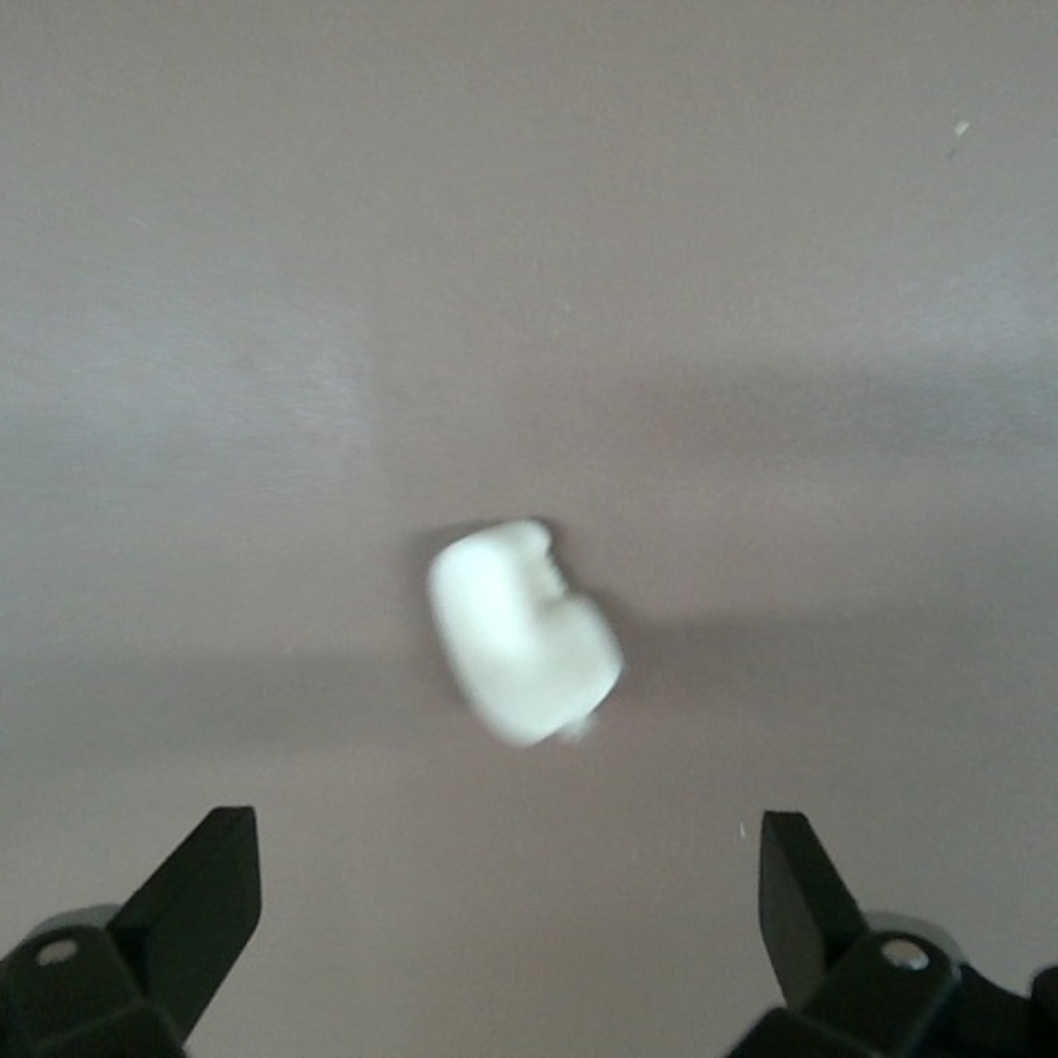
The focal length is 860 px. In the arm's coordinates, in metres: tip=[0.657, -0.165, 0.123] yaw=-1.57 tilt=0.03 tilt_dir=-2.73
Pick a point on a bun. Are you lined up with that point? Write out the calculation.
Bun: at (523, 631)
Going straight down, the gripper lands at: (526, 685)
Offset right in the picture ~ -0.001 m
Offset up in the picture ~ 0.018 m
Picture right, in the arm's axes = (cos(yaw), sin(yaw)) = (cos(-1.57), sin(-1.57)) = (0.001, -1.000)
Picture up, in the arm's axes = (-sin(yaw), cos(yaw)) = (1.000, 0.001)
Move = offset right * picture right + offset up * picture up = -0.001 * (0.001, -1.000) + 0.018 * (1.000, 0.001) = (0.018, 0.001) m
Target = tip + move = (0.657, -0.165) + (0.018, 0.001) = (0.675, -0.164) m
Distance to move = sqrt(0.018**2 + 0.001**2) = 0.018 m
Lined up (within 0.02 m)? 0.018 < 0.02, so yes
